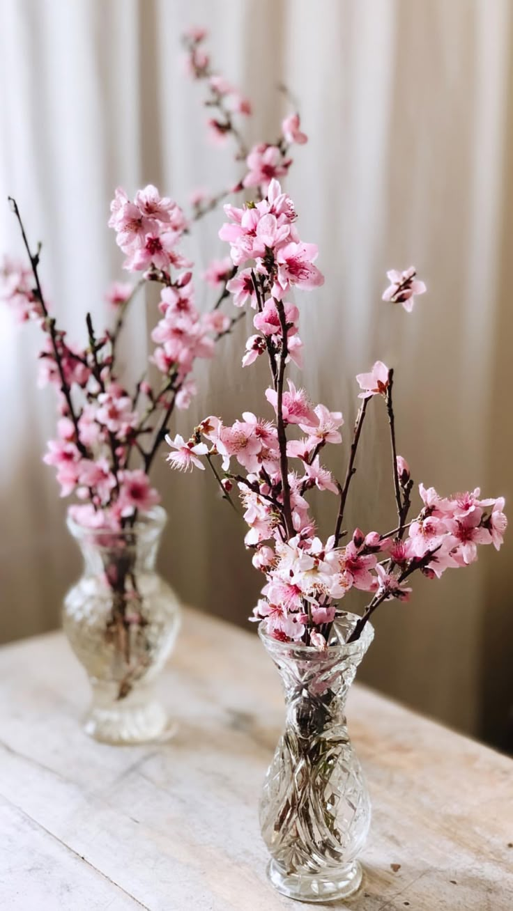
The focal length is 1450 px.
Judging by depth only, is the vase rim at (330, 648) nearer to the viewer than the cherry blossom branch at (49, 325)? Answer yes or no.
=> yes
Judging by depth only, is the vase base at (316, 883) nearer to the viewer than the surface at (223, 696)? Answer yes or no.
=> yes
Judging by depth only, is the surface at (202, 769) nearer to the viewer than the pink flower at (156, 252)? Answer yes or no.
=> no
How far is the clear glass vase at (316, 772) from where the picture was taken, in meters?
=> 1.007 m
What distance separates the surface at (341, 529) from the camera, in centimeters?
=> 99.4 cm
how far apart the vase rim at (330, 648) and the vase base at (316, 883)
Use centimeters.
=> 17.4 cm
